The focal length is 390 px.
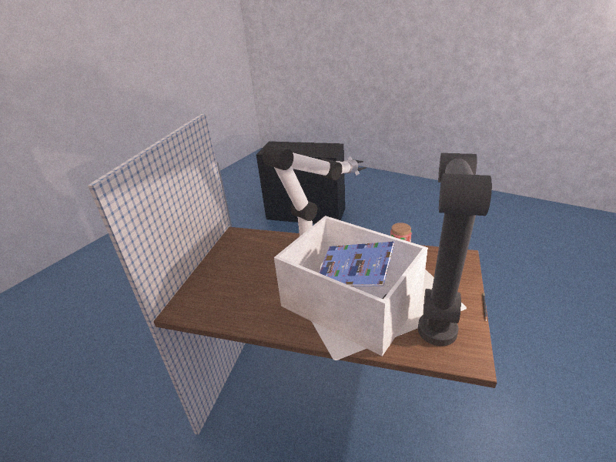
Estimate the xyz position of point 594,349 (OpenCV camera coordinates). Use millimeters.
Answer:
(1472, 608, 1982)

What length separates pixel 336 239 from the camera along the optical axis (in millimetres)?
1463

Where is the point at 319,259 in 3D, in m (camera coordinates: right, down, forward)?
(0.046, 0.112, 1.493)

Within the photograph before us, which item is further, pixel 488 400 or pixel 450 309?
pixel 488 400

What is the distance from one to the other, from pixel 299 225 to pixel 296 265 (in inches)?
15.07

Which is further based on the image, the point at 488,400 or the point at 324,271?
the point at 488,400

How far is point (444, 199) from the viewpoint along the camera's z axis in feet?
2.79

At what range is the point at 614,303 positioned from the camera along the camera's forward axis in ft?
7.31

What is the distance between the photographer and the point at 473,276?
1.44 metres

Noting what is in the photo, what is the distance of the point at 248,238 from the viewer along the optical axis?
5.787ft

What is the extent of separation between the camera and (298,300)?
129.8 centimetres

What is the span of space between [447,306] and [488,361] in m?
0.21

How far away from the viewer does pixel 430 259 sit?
1539 mm

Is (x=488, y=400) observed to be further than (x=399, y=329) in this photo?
Yes

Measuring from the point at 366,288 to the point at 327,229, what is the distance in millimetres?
265

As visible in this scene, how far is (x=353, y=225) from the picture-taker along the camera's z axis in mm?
1383

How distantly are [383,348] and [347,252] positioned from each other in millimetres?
332
